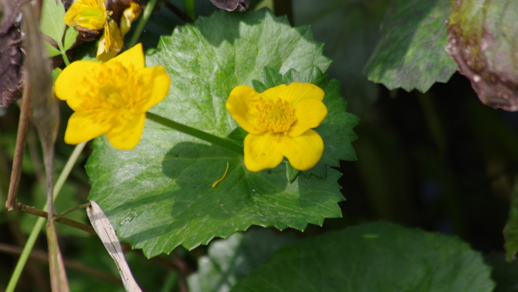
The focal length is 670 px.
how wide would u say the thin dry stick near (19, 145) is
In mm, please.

3 millimetres

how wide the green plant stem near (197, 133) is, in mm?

3 millimetres

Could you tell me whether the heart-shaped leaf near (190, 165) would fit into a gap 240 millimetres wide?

Yes

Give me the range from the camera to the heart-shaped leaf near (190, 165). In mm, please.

246 millimetres

